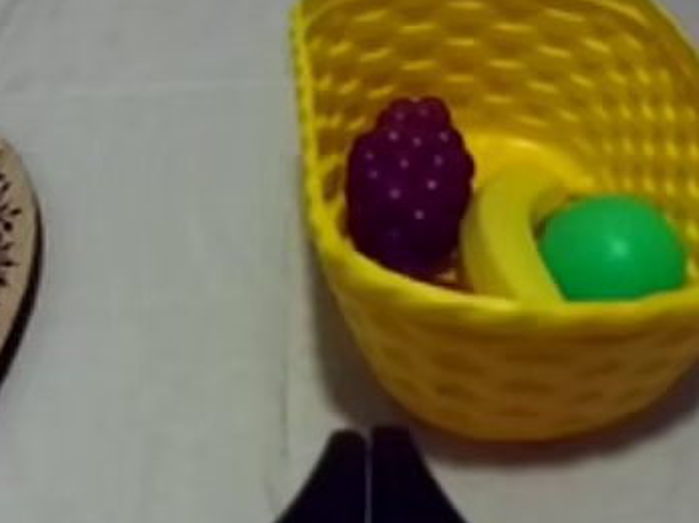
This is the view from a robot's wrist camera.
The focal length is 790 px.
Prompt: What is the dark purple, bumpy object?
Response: A toy bunch of grapes

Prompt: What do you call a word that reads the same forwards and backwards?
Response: A word that reads the same in both directions is called a palindrome.

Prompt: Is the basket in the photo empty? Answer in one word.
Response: No

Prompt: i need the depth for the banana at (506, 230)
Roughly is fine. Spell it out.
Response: Thirteen inches

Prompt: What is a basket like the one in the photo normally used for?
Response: Holding or carrying things

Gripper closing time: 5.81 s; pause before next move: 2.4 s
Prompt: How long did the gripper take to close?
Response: 5.81 s

